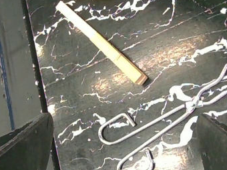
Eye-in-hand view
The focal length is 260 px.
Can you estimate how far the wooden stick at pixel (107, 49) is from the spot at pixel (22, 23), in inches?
Roughly 7.0 inches
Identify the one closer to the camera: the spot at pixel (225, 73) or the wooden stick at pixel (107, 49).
The spot at pixel (225, 73)
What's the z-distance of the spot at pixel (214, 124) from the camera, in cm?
Roughly 11.9 centimeters
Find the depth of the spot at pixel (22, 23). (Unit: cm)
Roughly 41.8 centimeters
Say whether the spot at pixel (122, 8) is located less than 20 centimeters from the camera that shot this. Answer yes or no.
No
